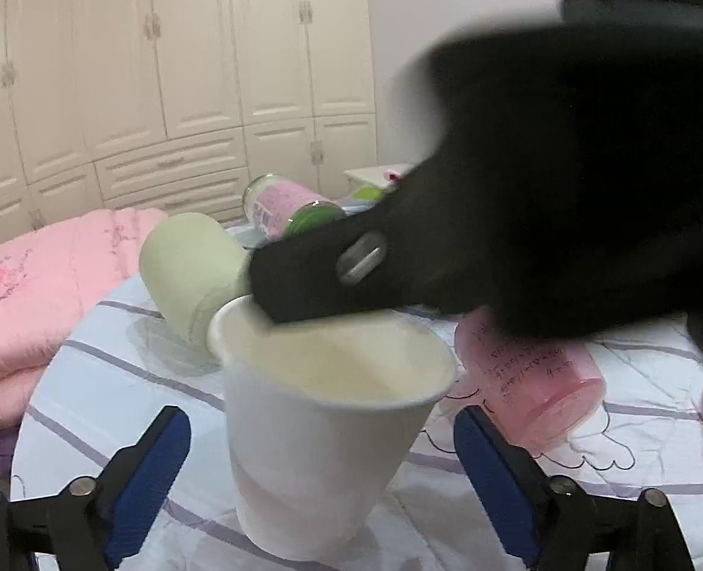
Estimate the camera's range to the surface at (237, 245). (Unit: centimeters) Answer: That's 25 centimeters.
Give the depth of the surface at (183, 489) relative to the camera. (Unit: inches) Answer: Estimated at 5 inches.
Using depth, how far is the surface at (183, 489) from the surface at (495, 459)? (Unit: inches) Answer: 5 inches or so.
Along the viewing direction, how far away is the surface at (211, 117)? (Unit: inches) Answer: Somewhere near 64 inches.
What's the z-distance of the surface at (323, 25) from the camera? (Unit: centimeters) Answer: Looks like 164 centimeters.
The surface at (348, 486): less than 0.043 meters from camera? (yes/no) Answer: no
